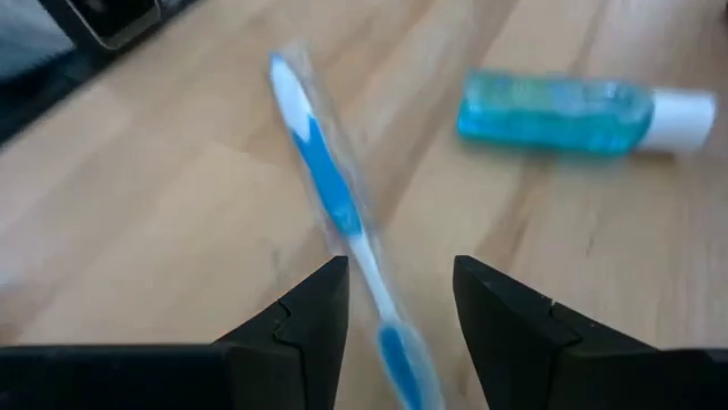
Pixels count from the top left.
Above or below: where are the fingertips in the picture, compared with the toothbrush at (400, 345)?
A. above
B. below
A. above
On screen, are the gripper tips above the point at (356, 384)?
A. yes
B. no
A. yes
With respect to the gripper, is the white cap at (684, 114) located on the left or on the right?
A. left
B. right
B. right
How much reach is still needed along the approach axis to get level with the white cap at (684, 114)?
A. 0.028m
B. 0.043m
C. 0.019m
B. 0.043m
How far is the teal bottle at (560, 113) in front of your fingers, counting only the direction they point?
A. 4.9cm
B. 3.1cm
A. 4.9cm
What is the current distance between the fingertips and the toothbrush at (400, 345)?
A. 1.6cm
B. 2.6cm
B. 2.6cm
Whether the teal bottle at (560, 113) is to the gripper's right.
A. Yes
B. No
A. Yes
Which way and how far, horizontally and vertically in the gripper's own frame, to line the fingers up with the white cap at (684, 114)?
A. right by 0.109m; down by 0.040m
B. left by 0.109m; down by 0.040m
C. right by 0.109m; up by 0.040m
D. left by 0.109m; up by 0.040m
C. right by 0.109m; up by 0.040m
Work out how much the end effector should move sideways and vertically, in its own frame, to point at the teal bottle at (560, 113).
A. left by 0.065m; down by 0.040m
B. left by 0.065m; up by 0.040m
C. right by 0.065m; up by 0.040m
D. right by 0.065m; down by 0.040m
C. right by 0.065m; up by 0.040m
